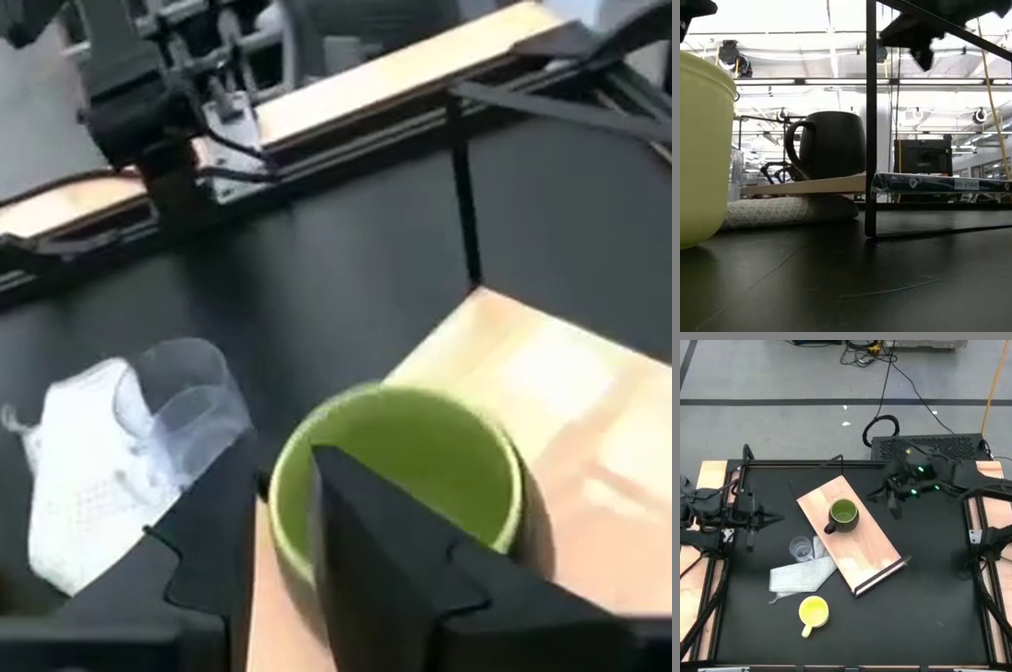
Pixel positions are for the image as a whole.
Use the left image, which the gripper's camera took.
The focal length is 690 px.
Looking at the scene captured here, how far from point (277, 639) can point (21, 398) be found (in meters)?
0.323

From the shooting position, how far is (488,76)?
0.664 meters

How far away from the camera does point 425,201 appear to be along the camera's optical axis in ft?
1.897

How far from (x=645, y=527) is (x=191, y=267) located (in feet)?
1.317

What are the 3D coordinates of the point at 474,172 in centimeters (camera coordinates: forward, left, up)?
(58.9, -10.9, 13.3)

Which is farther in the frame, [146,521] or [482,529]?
[146,521]

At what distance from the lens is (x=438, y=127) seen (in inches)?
24.59

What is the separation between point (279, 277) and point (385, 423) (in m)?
0.304

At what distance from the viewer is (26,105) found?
284.2 centimetres

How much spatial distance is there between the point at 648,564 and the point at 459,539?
0.901 feet

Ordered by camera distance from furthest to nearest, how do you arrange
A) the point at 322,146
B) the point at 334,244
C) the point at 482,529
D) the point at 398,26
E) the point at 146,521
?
the point at 398,26, the point at 322,146, the point at 334,244, the point at 146,521, the point at 482,529

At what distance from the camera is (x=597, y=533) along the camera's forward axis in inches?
12.79

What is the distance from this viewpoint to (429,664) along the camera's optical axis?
62 mm

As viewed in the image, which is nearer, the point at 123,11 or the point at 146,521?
the point at 146,521

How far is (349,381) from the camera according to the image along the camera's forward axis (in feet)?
1.545

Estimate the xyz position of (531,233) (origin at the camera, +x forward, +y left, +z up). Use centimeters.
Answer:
(52.8, -13.7, 7.3)

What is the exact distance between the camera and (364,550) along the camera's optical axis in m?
0.077

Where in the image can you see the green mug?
(421, 463)
